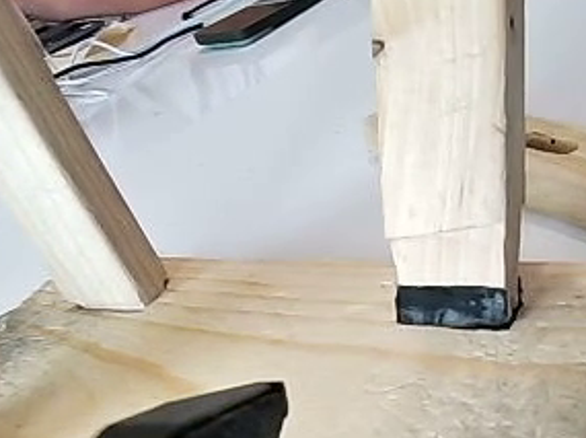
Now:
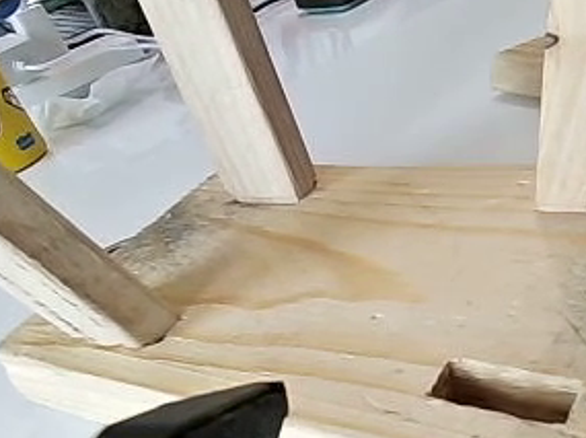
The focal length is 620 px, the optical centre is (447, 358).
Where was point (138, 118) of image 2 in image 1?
hidden
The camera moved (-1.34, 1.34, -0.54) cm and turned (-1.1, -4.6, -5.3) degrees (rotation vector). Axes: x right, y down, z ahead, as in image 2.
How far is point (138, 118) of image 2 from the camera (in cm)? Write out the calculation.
Same point in image 1: hidden, so can't triangulate
Depth by eye ≈ 48.3 cm
